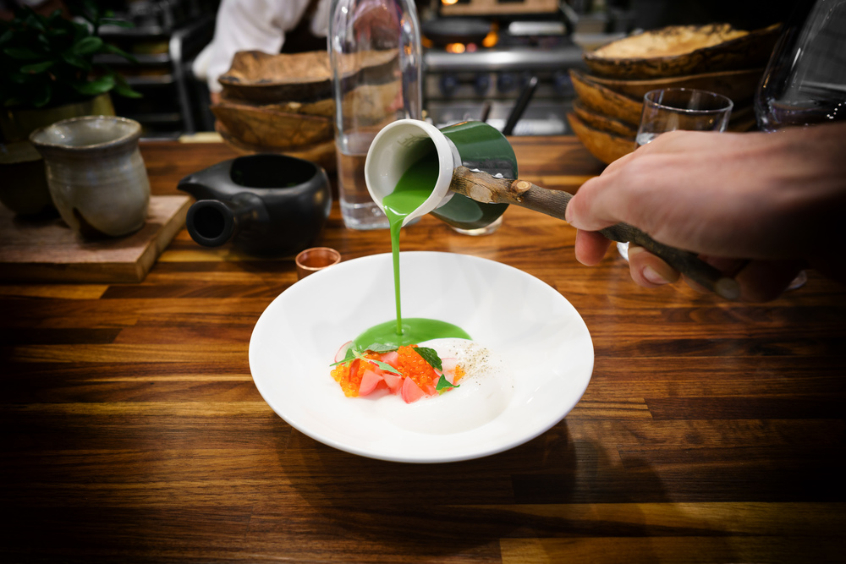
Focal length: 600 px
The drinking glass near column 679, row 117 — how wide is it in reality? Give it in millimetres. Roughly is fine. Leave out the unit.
79
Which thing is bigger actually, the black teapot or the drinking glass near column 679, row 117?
drinking glass
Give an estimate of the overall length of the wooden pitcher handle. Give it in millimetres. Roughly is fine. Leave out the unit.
207
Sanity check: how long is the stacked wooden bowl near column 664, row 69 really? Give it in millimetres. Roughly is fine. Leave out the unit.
239
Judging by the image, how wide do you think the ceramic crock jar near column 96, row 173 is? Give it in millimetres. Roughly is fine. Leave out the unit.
118
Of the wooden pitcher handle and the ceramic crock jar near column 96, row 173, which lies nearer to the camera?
wooden pitcher handle
